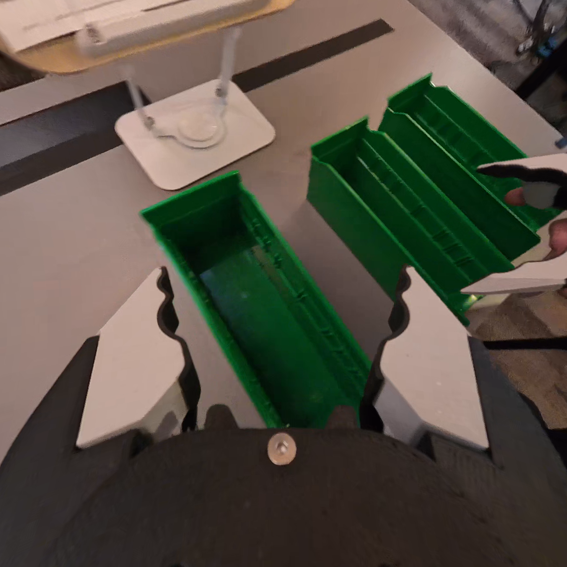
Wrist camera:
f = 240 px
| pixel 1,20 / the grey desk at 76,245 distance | 22.0 centimetres |
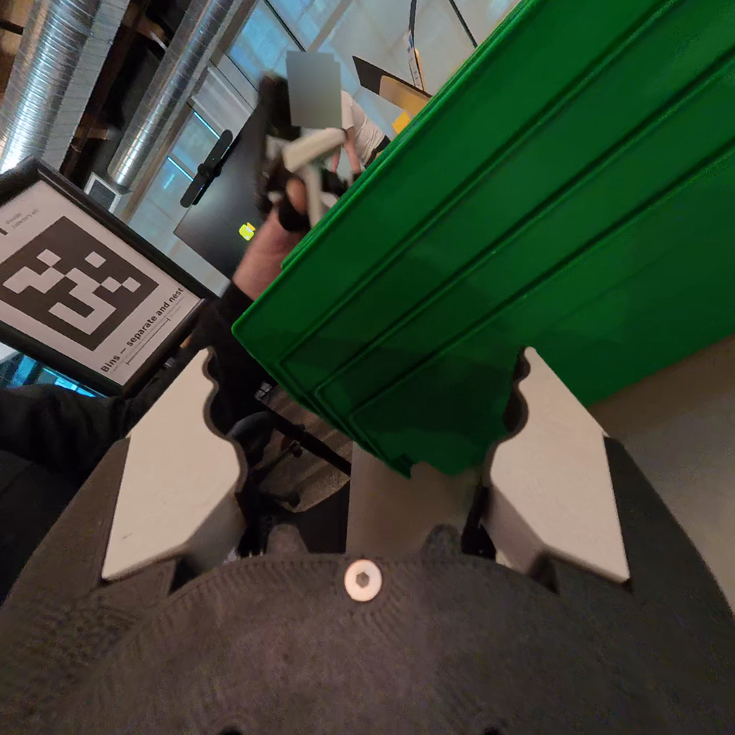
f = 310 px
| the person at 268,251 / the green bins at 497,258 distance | 25.9 centimetres |
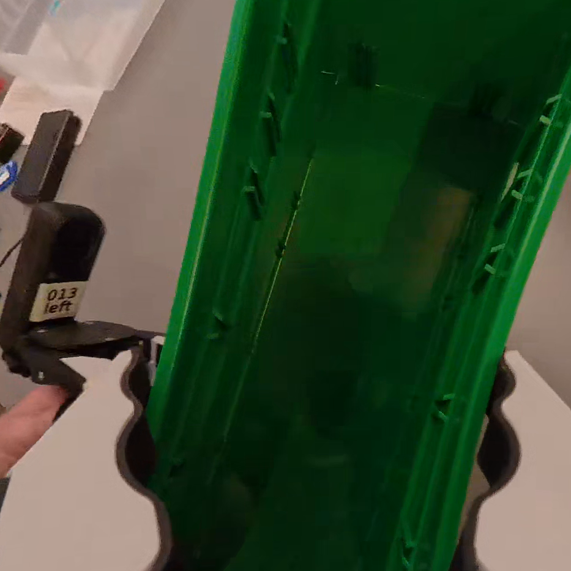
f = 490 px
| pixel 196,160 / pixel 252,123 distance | 43.5 centimetres |
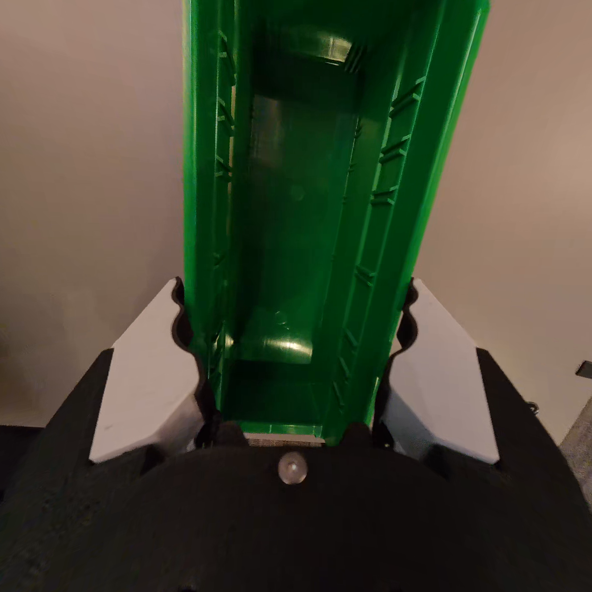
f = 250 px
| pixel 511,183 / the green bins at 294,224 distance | 18.5 centimetres |
